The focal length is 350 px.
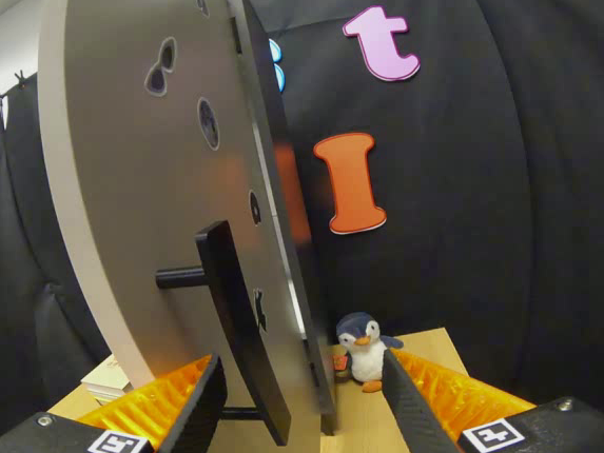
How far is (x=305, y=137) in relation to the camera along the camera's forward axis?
882 mm

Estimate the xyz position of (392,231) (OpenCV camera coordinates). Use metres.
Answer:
(0.240, 0.015, 0.893)

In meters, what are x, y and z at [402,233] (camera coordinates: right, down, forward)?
(0.265, 0.022, 0.889)

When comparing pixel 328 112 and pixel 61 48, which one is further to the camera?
pixel 328 112

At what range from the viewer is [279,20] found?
835 millimetres

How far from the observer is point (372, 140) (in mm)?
859

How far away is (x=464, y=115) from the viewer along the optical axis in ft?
2.651

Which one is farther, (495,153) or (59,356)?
(59,356)

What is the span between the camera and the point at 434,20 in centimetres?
76.7

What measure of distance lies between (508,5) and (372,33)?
464 millimetres

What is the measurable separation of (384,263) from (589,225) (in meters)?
0.615

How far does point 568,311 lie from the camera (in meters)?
0.784

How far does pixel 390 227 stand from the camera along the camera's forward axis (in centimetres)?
89.2

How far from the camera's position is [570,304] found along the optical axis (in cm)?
77.6

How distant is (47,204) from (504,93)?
1537mm

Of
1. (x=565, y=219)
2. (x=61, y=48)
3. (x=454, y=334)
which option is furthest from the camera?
(x=454, y=334)

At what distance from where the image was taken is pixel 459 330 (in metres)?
0.904

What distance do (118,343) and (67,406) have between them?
3.183 feet

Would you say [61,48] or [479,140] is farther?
[479,140]

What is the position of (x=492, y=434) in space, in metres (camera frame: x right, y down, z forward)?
(0.051, 0.065, 0.065)

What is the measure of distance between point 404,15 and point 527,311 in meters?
1.061

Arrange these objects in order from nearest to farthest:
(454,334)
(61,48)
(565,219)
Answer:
(61,48) < (565,219) < (454,334)

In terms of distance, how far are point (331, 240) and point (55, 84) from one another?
0.855m
